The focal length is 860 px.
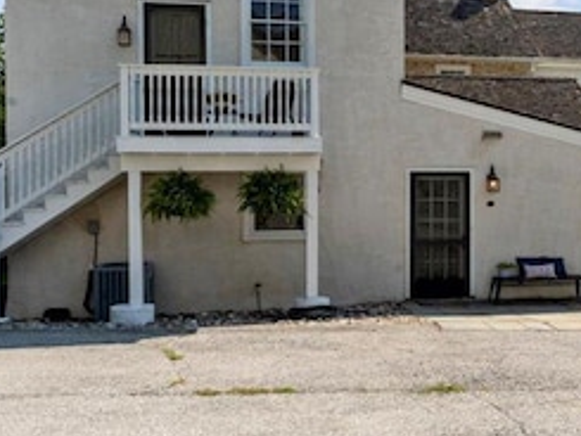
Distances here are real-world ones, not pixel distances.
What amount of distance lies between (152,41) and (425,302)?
20.1ft

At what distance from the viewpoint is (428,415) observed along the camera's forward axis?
24.7ft

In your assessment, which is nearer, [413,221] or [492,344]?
[492,344]

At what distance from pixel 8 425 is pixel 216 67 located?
6.68 metres

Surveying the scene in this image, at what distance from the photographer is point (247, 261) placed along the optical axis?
14411 mm

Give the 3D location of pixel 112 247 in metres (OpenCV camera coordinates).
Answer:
(-2.68, 0.42, 14.32)

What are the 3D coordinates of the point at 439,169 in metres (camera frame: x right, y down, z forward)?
(2.52, -0.82, 14.33)

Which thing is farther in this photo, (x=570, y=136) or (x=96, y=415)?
(x=570, y=136)

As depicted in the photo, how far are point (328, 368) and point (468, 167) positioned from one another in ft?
19.6

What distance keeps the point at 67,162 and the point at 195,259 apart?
2446mm

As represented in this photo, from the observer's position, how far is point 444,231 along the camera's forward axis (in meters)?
14.6

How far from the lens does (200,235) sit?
47.0 feet

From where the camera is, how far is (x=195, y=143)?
42.2ft

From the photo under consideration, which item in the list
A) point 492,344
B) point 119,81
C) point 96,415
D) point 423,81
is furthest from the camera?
point 423,81

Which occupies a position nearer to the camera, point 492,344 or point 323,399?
point 323,399

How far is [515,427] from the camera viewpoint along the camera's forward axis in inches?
279

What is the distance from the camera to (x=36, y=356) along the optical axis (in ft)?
35.1

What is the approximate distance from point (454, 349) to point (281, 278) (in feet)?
15.3

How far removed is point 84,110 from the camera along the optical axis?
13.6m

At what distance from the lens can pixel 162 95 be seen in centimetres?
1305

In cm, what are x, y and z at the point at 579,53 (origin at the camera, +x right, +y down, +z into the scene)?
(923, -527, 2615)

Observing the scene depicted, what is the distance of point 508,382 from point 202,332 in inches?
192

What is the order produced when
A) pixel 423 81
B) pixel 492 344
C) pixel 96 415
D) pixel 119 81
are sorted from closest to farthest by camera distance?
pixel 96 415
pixel 492 344
pixel 119 81
pixel 423 81
